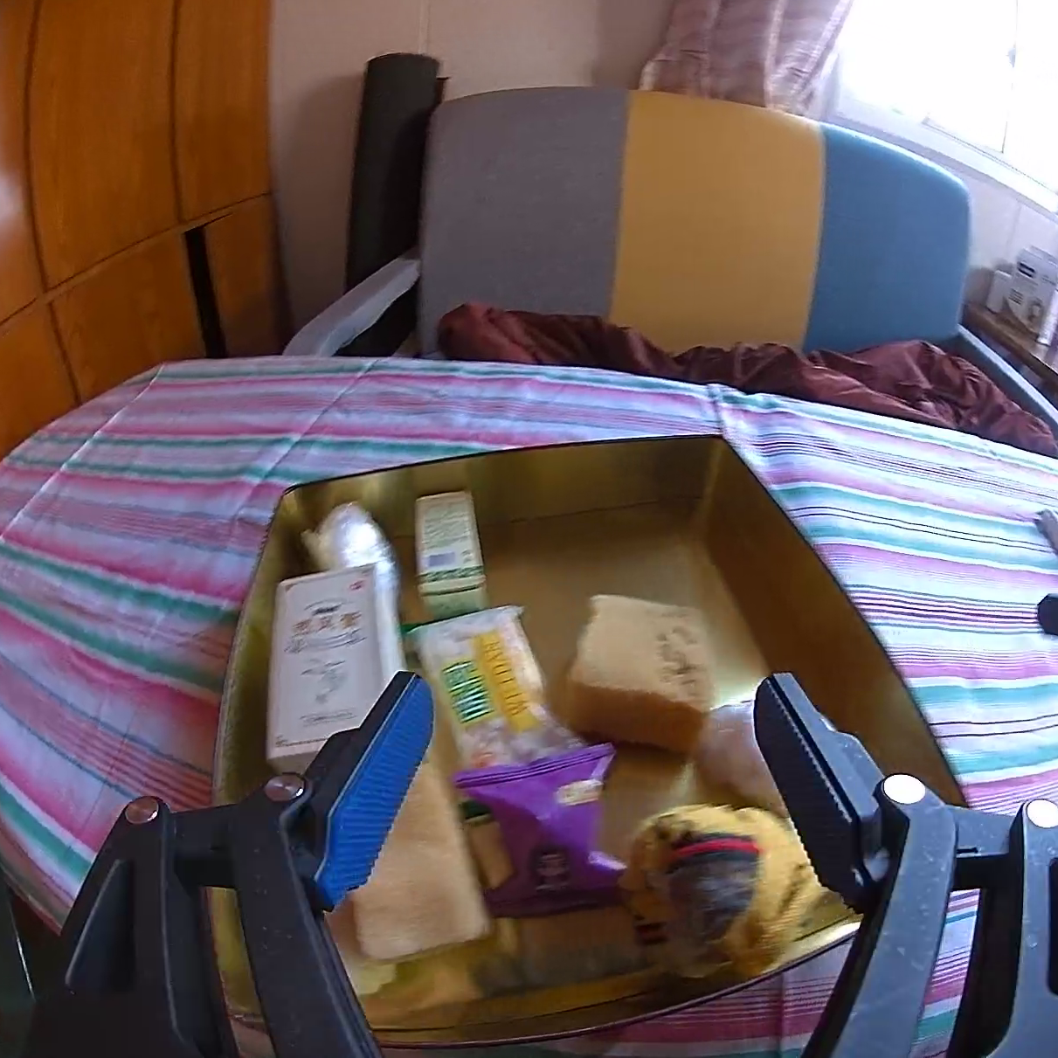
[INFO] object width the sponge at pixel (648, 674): 6cm
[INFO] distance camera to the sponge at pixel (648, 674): 21cm
